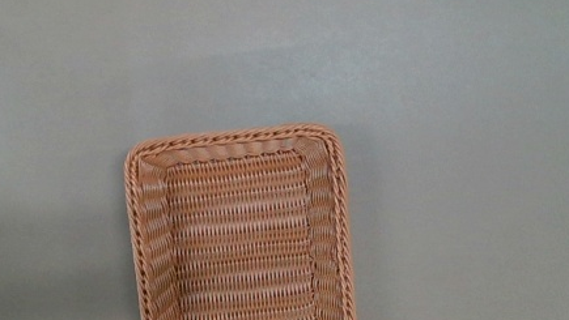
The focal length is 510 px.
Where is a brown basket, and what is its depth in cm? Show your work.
Pixel: (238, 213)
Edges: (139, 286), (351, 265)
Size in pixels = √((351 − 139)² + (286 − 265)²) = 213 px
True size ≈ 23.9 cm
Depth = focal length × true size ÷ size in pixels = 510 × 23.9 ÷ 213 = 57.2 cm
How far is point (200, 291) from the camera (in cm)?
62.4
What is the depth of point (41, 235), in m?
0.622
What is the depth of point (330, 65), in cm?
61.1
